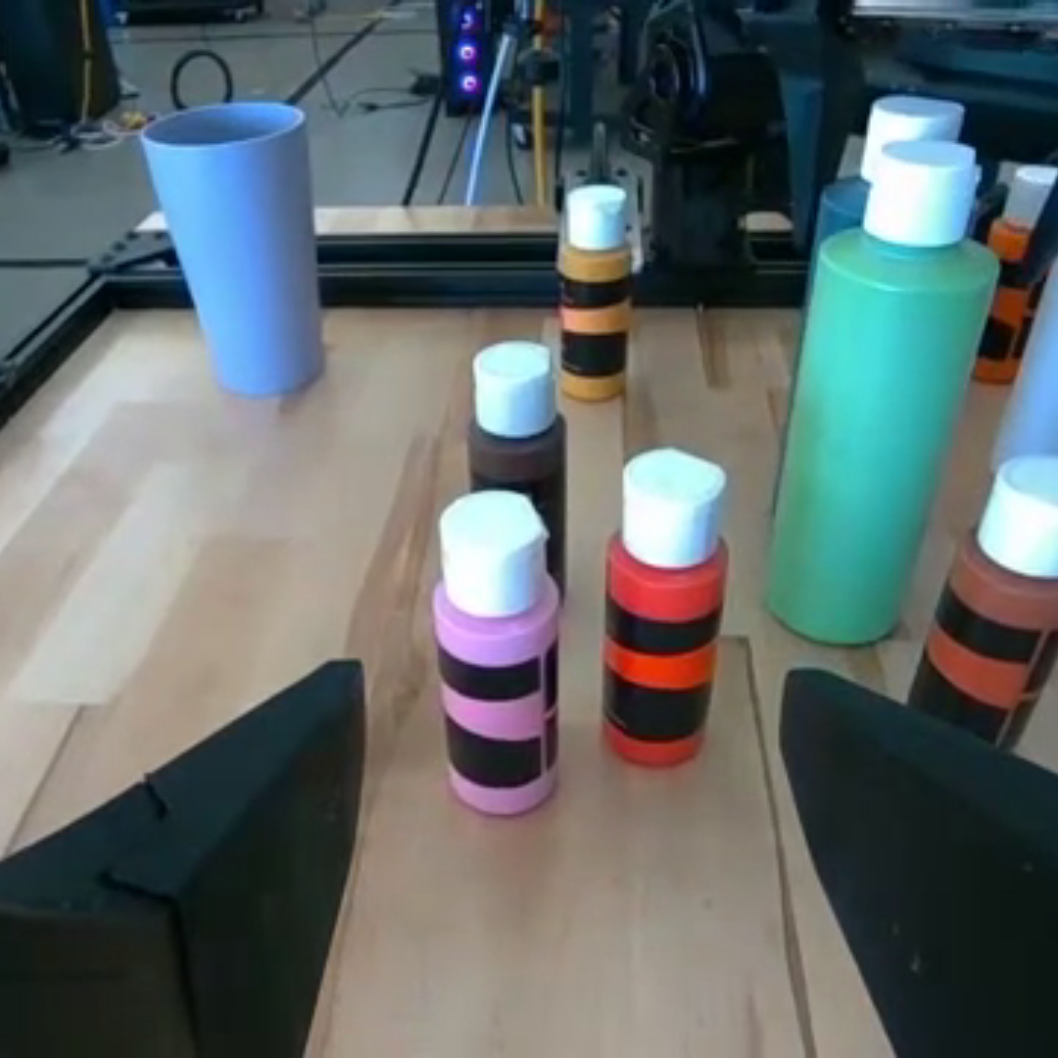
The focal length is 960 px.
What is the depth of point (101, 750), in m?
0.31
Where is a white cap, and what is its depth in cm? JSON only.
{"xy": [674, 483], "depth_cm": 24.8}
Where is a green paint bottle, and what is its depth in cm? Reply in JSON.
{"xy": [903, 277], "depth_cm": 25.8}
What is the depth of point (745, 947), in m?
0.25
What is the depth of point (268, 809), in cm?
7.5
